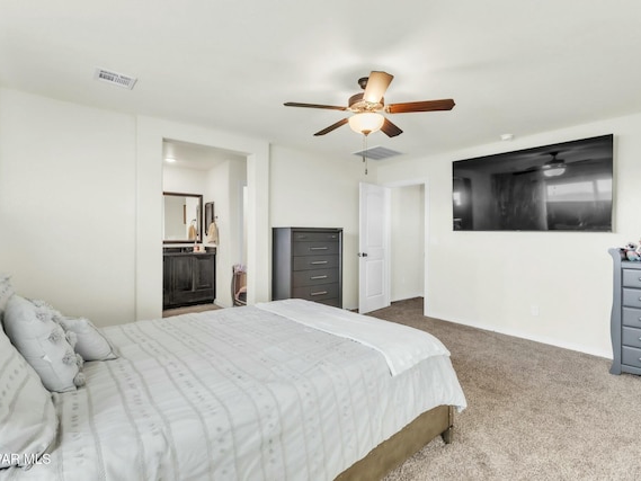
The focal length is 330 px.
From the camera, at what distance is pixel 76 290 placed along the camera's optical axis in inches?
121

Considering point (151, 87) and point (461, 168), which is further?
point (461, 168)

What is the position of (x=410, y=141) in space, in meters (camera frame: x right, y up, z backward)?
(1.13, 1.24, -4.07)

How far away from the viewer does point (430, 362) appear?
6.09 feet

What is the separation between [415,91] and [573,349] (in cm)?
321

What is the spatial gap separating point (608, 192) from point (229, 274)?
16.3 feet

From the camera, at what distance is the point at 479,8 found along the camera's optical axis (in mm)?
1669

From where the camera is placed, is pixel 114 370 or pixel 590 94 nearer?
pixel 114 370

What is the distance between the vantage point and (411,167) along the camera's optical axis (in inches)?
200

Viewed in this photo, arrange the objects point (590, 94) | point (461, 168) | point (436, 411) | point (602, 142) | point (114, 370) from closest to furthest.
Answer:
point (114, 370) → point (436, 411) → point (590, 94) → point (602, 142) → point (461, 168)

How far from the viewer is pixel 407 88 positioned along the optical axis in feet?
8.43

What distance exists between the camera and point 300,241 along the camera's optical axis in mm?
4039

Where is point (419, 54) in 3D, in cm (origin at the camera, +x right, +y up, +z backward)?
(64, 120, -210)

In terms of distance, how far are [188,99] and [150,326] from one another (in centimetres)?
192

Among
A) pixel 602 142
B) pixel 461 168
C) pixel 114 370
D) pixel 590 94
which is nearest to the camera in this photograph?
pixel 114 370

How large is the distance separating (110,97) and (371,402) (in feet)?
10.4

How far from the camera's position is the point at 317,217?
4.87 meters

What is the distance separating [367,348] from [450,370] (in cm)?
60

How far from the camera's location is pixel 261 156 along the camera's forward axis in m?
4.16

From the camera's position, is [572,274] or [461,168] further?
[461,168]

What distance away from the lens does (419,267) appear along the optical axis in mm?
6566

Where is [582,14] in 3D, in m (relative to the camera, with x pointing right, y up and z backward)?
(1.39, 1.20, -1.69)

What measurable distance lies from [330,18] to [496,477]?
2.58 meters
